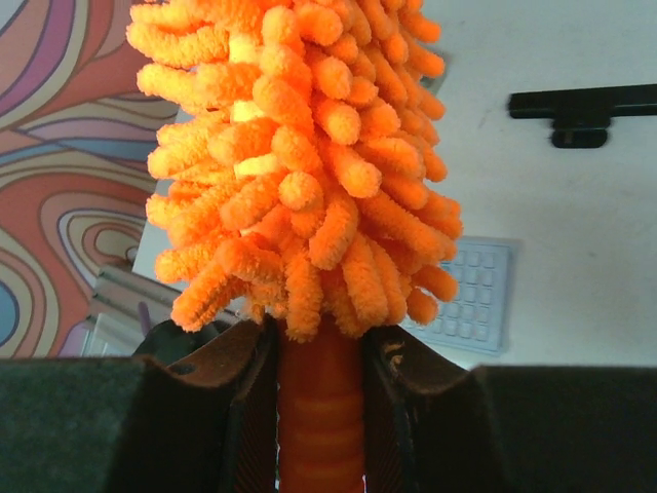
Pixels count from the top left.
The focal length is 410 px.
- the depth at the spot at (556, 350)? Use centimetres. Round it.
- about 27 centimetres
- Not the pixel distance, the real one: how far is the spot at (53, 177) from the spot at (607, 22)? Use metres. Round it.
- about 0.56 metres
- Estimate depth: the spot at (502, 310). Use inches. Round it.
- about 11 inches
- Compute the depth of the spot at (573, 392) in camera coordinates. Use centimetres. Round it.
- about 3 centimetres
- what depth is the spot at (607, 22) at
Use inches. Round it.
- about 12 inches
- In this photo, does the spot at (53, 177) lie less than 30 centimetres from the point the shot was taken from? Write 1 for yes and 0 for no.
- 0
